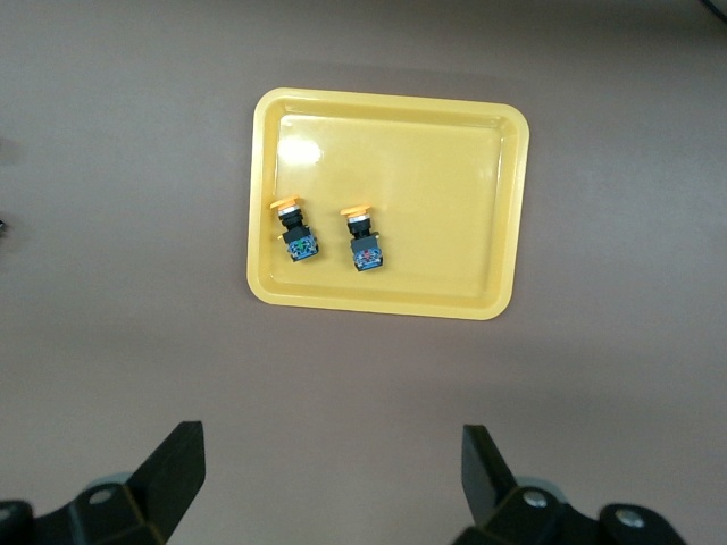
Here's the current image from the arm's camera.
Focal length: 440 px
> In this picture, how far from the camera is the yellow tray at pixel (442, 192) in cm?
56.6
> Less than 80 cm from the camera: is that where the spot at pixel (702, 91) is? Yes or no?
Yes
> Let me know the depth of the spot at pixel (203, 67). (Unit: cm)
55.2
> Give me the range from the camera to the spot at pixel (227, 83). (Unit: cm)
55.4
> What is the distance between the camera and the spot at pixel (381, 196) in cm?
56.8
